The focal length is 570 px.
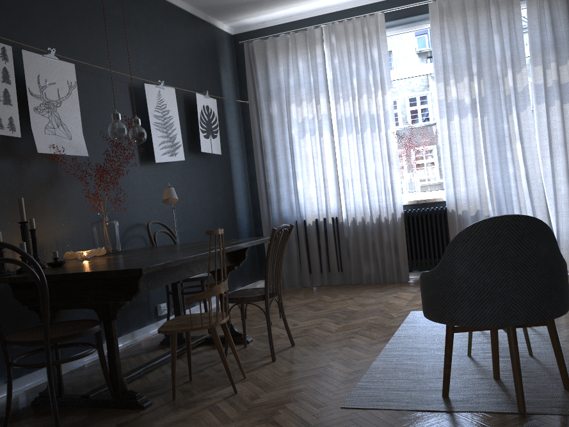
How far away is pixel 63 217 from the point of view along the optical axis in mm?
3894

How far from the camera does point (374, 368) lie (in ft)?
10.0

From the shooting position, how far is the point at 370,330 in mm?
3937

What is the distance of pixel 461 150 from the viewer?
558 cm

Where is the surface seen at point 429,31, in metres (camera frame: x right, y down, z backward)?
(1.54, -1.92, -6.00)

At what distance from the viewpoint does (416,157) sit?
5951mm

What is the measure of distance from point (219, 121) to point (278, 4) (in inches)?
53.3

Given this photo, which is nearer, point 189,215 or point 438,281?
point 438,281

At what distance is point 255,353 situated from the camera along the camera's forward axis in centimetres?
367

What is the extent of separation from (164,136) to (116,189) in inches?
29.9

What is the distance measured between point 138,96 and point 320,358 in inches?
108

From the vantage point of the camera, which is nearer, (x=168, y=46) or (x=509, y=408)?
(x=509, y=408)

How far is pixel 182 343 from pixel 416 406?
2155mm

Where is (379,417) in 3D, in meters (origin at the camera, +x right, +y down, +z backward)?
(0.41, 0.87, -2.39)

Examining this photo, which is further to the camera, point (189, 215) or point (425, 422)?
point (189, 215)

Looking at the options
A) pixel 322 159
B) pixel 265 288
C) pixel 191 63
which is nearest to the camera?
pixel 265 288

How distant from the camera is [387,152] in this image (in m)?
5.81

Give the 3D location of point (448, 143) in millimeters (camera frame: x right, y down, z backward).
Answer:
(1626, -695, -5579)

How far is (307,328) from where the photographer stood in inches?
167

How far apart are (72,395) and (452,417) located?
1974 millimetres

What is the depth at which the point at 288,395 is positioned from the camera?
280cm

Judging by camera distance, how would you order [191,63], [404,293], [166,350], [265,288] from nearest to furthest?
[265,288] < [166,350] < [404,293] < [191,63]

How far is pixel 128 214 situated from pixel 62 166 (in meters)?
0.75
